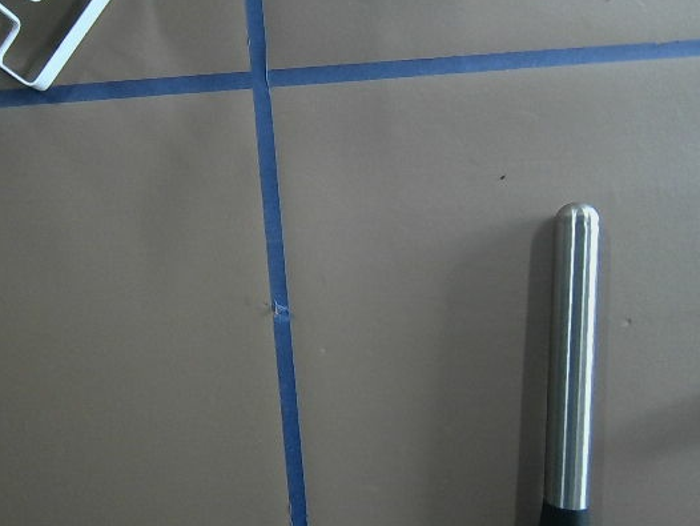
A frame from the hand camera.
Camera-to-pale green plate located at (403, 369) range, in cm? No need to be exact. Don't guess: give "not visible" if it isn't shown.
not visible

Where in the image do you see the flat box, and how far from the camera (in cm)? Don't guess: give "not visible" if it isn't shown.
not visible

